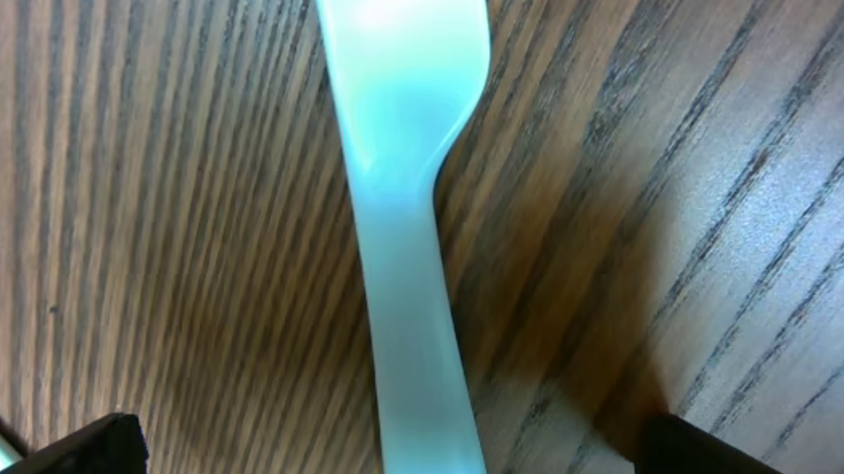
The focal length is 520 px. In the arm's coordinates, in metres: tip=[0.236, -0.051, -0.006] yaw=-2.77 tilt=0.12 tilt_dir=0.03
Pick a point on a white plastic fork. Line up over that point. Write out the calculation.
White plastic fork: pixel (405, 18)
Spot straight below the gripper: (384, 434)
Gap right in the image: about 0.003 m
Gap up in the image: about 0.070 m
Image right, in the arm's axes = (cos(yaw), sin(yaw)) = (cos(-2.77), sin(-2.77)) = (-0.932, -0.363)
Image up, in the arm's axes = (-sin(yaw), cos(yaw)) = (0.363, -0.932)
Move = gap right * image right + gap up * image up = 0.003 * (-0.932, -0.363) + 0.070 * (0.363, -0.932) = (0.023, -0.066) m
Target = tip + move = (0.236, -0.051) + (0.023, -0.066) = (0.259, -0.117) m
Distance to move = sqrt(0.023^2 + (-0.066)^2) = 0.070 m
Already lined up (within 0.02 m)? 0.070 >= 0.02, so no
